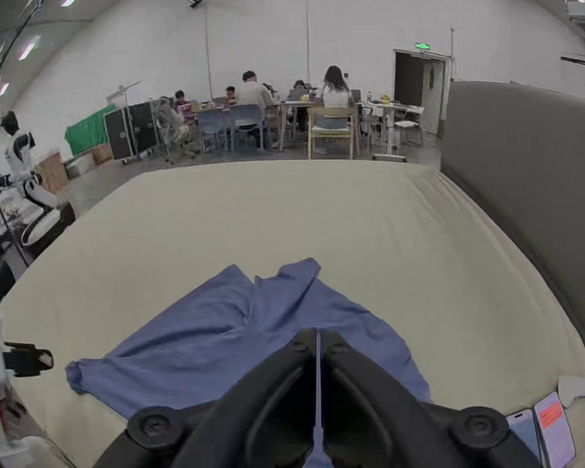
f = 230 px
Relative to the camera, point (320, 247) sits at a depth of 0.59 m.
Relative to the camera, point (172, 182) sits at a depth of 1.17 m.
Relative to the camera, point (463, 263) sits at a depth of 0.49 m.
Relative to the camera, point (183, 135) sits at a depth of 3.45 m.
Relative to the camera, point (315, 99) sits at a depth of 2.61 m.
Relative to the camera, point (382, 54) sits at a depth of 4.12 m.
Point (334, 108) and point (315, 99) are 0.42 m apart.
